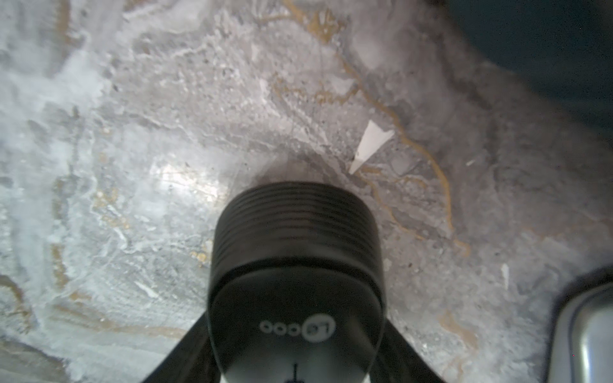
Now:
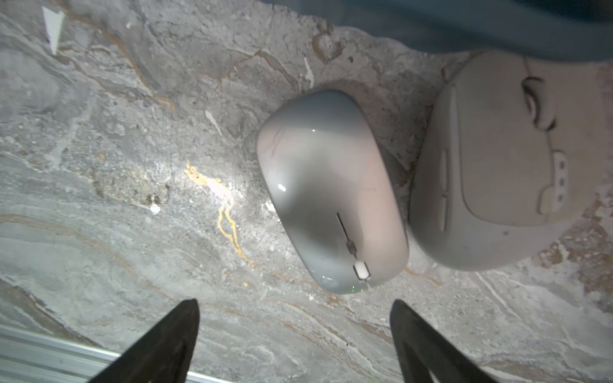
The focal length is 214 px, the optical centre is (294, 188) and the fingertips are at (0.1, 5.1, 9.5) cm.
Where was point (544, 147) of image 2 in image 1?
out of view
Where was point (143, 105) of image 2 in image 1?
[432, 246]
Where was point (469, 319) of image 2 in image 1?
out of view
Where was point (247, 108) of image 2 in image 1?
[555, 269]
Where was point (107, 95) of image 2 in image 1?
[393, 228]
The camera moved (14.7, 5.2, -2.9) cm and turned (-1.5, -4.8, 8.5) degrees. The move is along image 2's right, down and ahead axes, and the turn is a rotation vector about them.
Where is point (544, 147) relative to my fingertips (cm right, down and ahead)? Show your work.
In image 1: out of view, so can't triangulate
Estimated depth ≈ 8.2 cm
Right of the camera = (x - centre x) × depth / focal length = (544 - 294) × 8.2 / 214 = 9.6 cm
Down from the camera = (y - centre y) × depth / focal length = (147 - 188) × 8.2 / 214 = -1.6 cm
Offset = (right, down, depth) - fingertips = (9.6, -1.6, 8.2) - (0.1, 5.1, 9.5) = (9.5, -6.7, -1.3) cm
Would the fingertips close on that exact spot? no
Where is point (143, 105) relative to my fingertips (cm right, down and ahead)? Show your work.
In image 1: (432, 246)
Lens distortion: small
Corrected for the turn = (432, 246) rotated by (1.5, 4.8, -8.5) degrees = (465, 220)
Disparity in x = 465 - 143 = 322 px
Pixels from centre = 465 - 294 = 171 px
Depth = (focal length × move right - pixels from centre × move ahead) / disparity = (214 × 14.7 - 171 × (-2.9)) / 322 = (3145.8 - (-495.9)) / 322 = 3641.7 / 322 = 11.3 cm
Right of the camera ≈ -7.9 cm
Down from the camera ≈ -4.1 cm
Offset = (right, down, depth) - fingertips = (-7.9, -4.1, 11.3) - (0.1, 5.1, 9.5) = (-8.0, -9.2, 1.8) cm
Would the fingertips close on that exact spot? no
